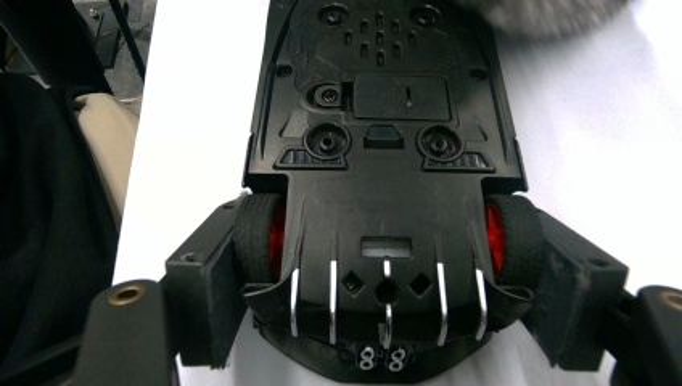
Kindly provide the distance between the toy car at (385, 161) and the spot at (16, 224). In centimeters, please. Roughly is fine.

Approximately 21 centimeters.

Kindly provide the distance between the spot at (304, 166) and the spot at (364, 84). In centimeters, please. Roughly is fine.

Approximately 3 centimeters.

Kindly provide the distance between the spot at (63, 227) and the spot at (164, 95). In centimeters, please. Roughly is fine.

Approximately 11 centimeters.

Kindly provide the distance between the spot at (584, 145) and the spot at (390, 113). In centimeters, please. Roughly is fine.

Approximately 9 centimeters.

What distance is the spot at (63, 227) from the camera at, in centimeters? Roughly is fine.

Approximately 19 centimeters.

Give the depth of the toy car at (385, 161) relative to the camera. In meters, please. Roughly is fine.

Approximately 0.08 meters.

